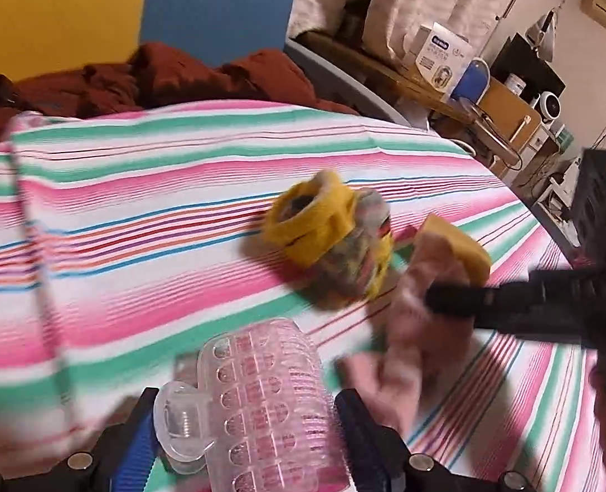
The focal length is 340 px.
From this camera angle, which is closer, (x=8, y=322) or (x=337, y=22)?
(x=8, y=322)

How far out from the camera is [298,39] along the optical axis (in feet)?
3.223

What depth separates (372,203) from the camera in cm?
18.3

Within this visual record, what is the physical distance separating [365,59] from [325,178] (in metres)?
0.897

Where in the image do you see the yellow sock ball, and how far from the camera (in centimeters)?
[330, 248], 17.3 centimeters

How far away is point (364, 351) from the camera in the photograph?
17.4cm

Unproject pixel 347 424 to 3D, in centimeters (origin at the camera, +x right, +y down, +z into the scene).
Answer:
(1.6, 5.6, 9.8)

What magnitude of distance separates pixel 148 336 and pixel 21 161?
0.144m

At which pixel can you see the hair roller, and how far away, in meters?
(268, 415), 0.097 meters

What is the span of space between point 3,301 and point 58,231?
4.8 centimetres

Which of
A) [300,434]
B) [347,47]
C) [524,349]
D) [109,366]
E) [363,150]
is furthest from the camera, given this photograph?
[347,47]

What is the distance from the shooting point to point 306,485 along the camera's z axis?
0.272 ft

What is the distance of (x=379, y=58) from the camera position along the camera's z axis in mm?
954

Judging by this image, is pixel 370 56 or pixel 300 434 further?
pixel 370 56

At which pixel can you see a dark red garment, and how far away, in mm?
[101,92], 451 mm

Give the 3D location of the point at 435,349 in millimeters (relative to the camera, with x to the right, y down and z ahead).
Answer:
(74, 53, 171)

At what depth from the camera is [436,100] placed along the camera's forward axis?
36.46 inches

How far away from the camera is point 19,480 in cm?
4.7

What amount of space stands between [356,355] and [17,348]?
159 mm

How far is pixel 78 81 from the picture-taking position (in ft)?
1.583
